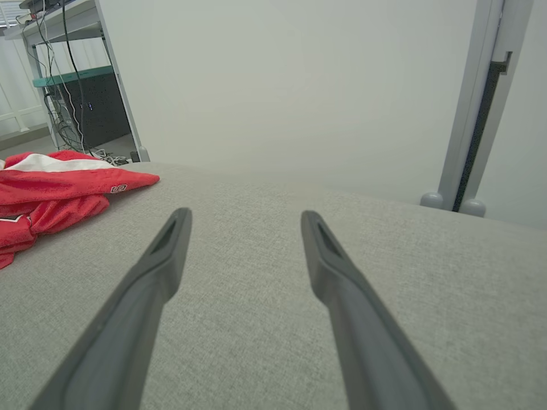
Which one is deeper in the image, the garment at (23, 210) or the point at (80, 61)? The point at (80, 61)
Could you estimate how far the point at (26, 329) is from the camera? Around 20.7 centimeters
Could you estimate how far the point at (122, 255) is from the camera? Around 27.6 centimeters
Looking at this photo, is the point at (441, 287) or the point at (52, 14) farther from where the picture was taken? The point at (52, 14)
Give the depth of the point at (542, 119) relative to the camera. Around 44.9 centimeters
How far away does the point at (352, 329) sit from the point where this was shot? Around 6.6 centimeters
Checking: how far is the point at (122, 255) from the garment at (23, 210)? Around 15.1 centimeters
